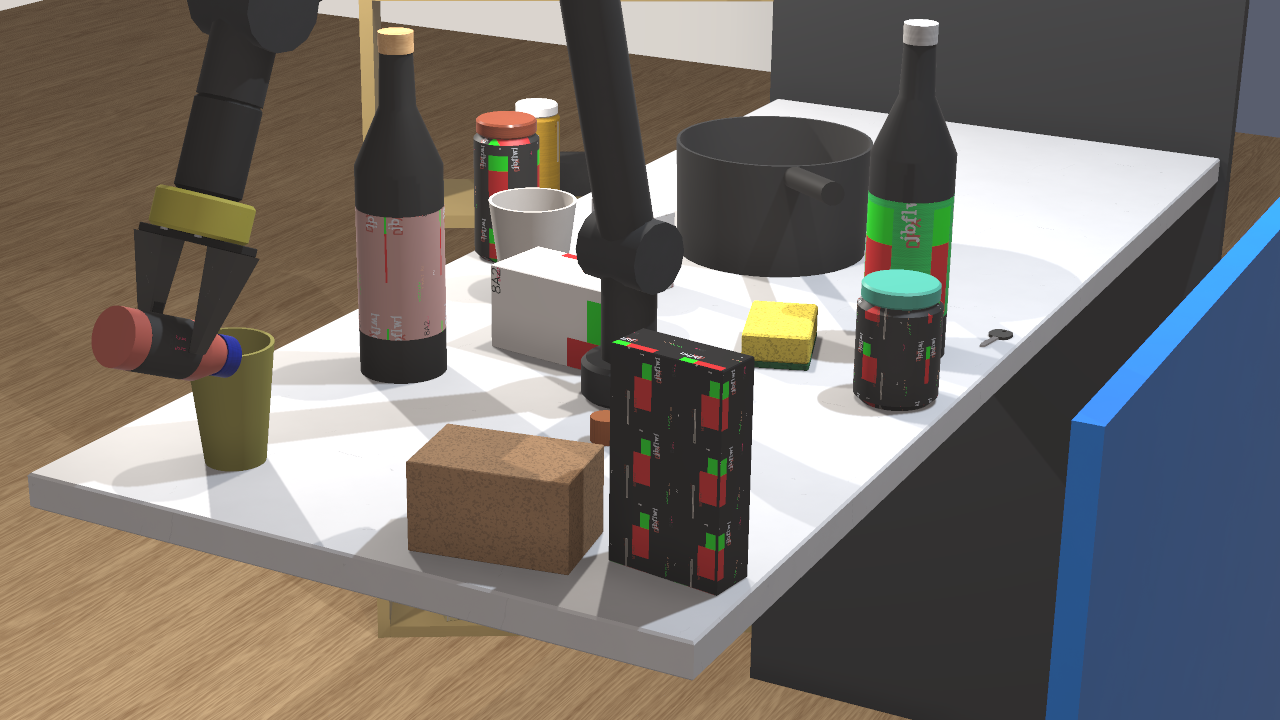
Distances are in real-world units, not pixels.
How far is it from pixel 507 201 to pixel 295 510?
1.838ft

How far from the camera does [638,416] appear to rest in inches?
61.22

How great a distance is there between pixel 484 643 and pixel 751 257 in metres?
1.258

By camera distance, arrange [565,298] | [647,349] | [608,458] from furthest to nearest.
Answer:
[565,298]
[608,458]
[647,349]

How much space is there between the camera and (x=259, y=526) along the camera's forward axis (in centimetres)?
165.7

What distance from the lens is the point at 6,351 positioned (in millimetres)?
4444

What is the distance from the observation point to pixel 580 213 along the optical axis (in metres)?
2.422

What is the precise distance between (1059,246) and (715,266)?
0.374 meters

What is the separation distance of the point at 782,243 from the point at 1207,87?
0.722 meters

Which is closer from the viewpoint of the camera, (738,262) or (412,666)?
(738,262)

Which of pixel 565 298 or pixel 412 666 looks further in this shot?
pixel 412 666

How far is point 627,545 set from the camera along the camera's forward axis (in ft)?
5.232

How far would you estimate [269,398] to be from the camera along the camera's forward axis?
5.750ft

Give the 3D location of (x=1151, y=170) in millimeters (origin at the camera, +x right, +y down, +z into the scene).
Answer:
(599, -222, 2617)

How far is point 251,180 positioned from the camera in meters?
5.620

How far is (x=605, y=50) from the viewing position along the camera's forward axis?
69.28 inches

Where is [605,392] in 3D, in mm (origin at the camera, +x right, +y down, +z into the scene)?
(-29, 27, 1880)
